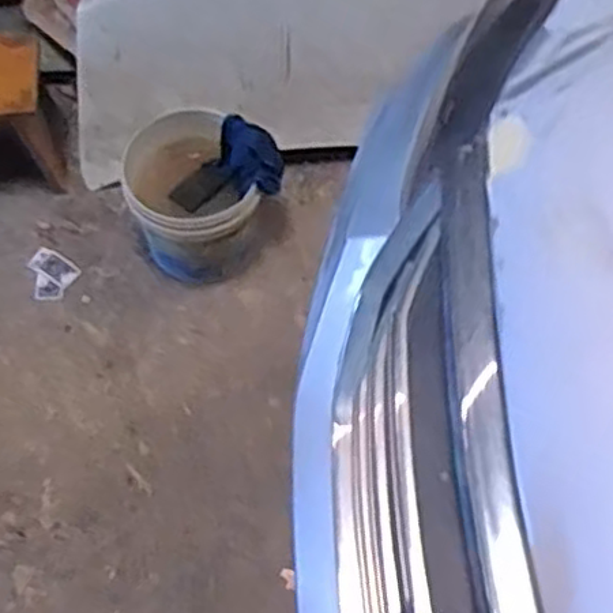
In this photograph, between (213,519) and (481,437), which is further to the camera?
(213,519)

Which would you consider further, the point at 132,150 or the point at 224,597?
the point at 132,150

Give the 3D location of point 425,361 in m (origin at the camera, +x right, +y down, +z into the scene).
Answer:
(0.098, 0.047, 0.676)

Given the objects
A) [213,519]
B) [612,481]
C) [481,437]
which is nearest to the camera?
[612,481]

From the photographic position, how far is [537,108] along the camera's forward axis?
2.228 ft

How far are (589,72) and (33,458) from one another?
1148 millimetres

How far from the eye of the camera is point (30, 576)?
4.308 ft

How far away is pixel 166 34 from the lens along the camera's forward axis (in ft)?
5.26

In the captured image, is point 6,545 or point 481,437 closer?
point 481,437

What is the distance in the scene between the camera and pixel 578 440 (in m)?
0.54

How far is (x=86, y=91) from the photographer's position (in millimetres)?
1651

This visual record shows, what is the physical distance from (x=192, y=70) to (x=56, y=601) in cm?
102.1

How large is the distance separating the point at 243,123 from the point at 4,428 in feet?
2.38

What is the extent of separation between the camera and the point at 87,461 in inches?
57.80

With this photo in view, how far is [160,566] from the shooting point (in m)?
1.38

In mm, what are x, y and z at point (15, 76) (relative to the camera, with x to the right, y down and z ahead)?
(-621, -478, 1809)

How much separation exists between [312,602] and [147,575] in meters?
0.68

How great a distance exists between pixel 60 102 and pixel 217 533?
3.168 ft

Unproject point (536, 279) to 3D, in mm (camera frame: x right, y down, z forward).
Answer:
(166, -17, 606)

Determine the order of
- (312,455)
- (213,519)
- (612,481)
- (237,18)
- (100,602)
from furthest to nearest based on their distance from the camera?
(237,18) → (213,519) → (100,602) → (312,455) → (612,481)

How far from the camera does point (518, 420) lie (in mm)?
570

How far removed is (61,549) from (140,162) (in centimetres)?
73.3

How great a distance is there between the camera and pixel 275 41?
5.355ft
